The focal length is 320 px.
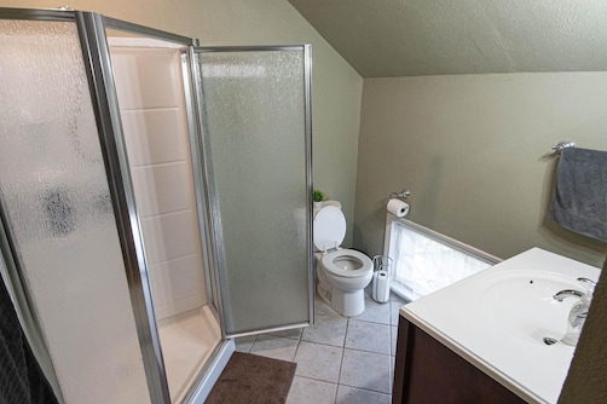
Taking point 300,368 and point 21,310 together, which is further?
point 300,368

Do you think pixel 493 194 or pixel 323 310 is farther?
pixel 323 310

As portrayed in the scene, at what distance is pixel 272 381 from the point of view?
6.34 ft

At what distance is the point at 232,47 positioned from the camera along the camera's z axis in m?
1.61

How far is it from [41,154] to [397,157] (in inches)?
85.9

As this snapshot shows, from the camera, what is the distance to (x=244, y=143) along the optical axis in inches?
70.4

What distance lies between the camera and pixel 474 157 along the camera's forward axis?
6.66 feet

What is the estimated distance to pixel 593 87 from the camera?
4.98ft

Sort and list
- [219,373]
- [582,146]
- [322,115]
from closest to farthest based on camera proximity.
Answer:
[582,146]
[219,373]
[322,115]

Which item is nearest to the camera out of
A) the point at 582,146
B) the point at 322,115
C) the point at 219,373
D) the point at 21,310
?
the point at 21,310

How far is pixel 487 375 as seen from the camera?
1.00m

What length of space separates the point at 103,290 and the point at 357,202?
220 centimetres

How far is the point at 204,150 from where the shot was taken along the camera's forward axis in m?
1.75

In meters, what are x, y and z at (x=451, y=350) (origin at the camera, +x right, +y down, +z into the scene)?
(0.47, 0.48, 1.08)

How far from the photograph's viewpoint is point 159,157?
6.46ft

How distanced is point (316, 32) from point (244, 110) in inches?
39.6

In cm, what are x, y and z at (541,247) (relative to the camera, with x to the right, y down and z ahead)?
(124, 24, 180)

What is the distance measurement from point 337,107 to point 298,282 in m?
1.41

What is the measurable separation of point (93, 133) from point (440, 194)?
6.73ft

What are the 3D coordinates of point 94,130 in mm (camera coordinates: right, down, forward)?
(-727, -250, 1063)

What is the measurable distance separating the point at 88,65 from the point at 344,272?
193cm

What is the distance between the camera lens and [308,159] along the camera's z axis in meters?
1.87
